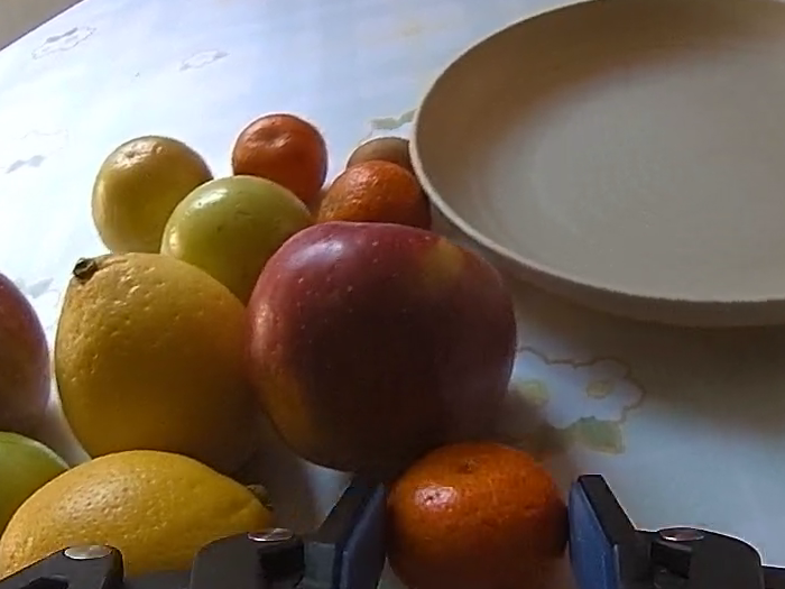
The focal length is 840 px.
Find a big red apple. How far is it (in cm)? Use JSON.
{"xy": [382, 343], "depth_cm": 17.3}
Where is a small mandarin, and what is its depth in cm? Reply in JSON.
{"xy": [478, 525], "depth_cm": 13.4}
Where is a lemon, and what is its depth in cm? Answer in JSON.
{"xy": [130, 517], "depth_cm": 14.9}
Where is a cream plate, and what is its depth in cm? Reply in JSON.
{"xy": [702, 153], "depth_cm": 29.1}
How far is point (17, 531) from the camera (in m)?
0.147
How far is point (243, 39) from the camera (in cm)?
43.1
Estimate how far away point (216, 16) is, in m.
0.464
